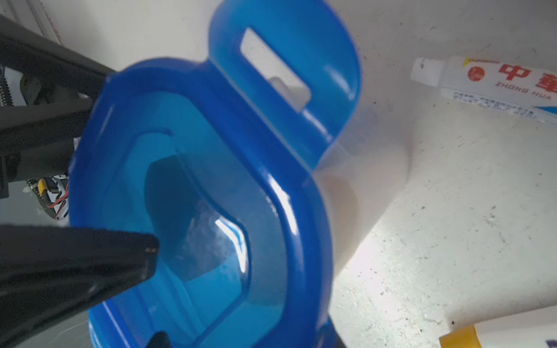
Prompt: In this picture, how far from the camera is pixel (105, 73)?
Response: About 10.4 cm from the camera.

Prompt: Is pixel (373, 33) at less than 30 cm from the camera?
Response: Yes.

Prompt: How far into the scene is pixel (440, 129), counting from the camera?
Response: Pixel (440, 129) sits about 19.2 cm away.

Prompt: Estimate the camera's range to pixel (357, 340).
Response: The camera is 22.7 cm from pixel (357, 340).

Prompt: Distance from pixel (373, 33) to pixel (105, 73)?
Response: Somewhere around 14.7 cm.

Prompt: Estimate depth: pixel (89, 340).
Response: Pixel (89, 340) sits about 35.6 cm away.

